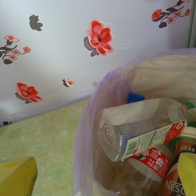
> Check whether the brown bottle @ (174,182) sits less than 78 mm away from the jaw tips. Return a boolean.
false
